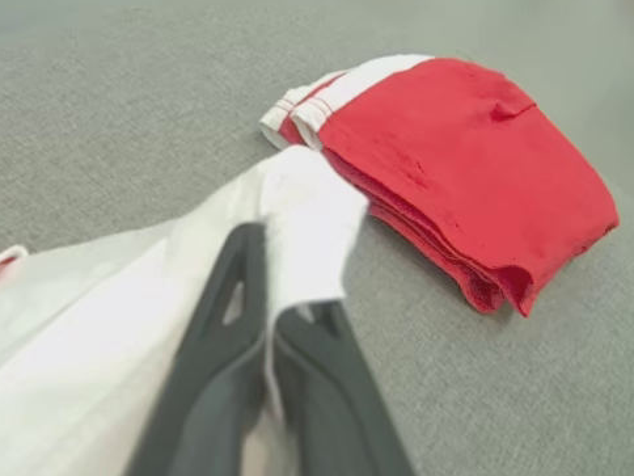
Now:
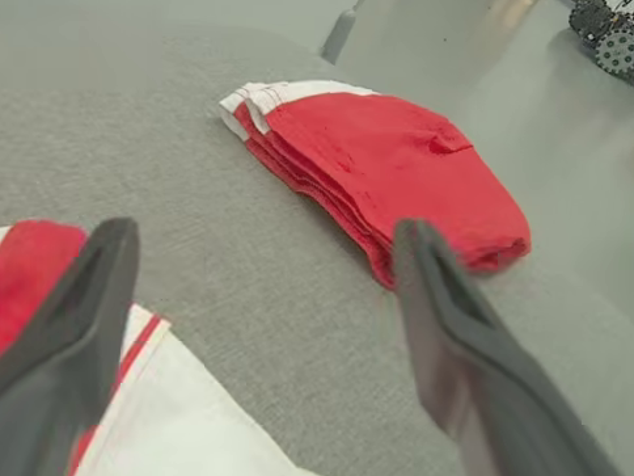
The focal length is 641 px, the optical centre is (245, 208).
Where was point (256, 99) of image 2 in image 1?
[302, 113]
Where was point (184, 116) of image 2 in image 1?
[221, 141]
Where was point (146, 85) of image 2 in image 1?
[172, 111]
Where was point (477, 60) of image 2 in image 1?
out of view
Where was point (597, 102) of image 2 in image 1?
out of view
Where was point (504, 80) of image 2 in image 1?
out of view
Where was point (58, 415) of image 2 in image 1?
on the gripper
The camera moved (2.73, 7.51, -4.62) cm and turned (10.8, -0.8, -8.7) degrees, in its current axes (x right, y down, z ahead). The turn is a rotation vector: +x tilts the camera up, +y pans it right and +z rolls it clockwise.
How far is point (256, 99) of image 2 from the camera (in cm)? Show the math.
Same point in image 1: (302, 113)
Lens distortion: small
Without the rotation = (302, 113) rotated by (-10.8, 0.8, 8.7) degrees = (315, 244)
Disparity in y = 244 - 99 = 145 px
Pixels from centre = 244 - 208 = 36 px
Depth = (focal length × move down - pixels from centre × move ahead) / disparity = (641 × 7.51 - 36 × (-4.62)) / 145 = (4813.91 - (-166.32)) / 145 = 4980.23 / 145 = 34.3 cm
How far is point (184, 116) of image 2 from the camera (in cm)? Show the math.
Same point in image 1: (221, 141)
Lens distortion: small
Without the rotation = (221, 141) rotated by (-10.8, 0.8, 8.7) degrees = (231, 260)
Disparity in y = 260 - 116 = 144 px
Pixels from centre = 260 - 208 = 52 px
Depth = (focal length × move down - pixels from centre × move ahead) / disparity = (641 × 7.51 - 52 × (-4.62)) / 144 = (4813.91 - (-240.24)) / 144 = 5054.15 / 144 = 35.1 cm
